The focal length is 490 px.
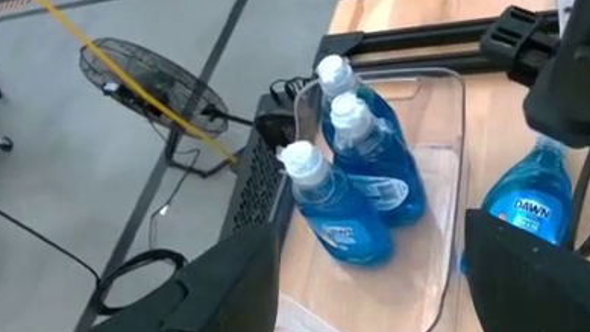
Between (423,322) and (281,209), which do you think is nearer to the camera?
(423,322)

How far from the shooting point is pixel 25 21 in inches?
142.32

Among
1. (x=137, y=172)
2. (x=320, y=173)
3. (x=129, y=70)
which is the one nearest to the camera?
(x=320, y=173)

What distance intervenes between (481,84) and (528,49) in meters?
0.168

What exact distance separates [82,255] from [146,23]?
1487mm

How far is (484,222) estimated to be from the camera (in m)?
0.096

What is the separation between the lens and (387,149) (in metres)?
0.406

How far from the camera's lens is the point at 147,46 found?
106.01 inches

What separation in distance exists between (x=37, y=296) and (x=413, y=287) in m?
1.859

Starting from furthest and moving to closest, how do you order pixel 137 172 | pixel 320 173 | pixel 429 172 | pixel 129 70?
pixel 137 172 → pixel 129 70 → pixel 429 172 → pixel 320 173

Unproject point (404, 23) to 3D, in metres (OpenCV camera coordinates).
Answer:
(0.150, -0.196, 0.659)

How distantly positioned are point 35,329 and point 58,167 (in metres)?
0.817

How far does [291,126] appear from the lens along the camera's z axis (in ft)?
1.965

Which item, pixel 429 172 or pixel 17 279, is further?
pixel 17 279

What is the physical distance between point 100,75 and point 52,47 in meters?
1.812

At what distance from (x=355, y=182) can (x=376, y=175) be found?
22 millimetres

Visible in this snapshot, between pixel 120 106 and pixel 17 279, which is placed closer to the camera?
pixel 17 279

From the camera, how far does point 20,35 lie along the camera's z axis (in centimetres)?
348.6

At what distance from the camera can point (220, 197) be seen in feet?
5.904

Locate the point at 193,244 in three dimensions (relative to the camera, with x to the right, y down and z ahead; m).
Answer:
(-0.347, 0.270, 1.726)

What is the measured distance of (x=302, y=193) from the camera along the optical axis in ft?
1.298

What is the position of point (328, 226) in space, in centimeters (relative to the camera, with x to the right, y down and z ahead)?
(2.9, 5.2, 42.6)

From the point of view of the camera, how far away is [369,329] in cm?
44.8
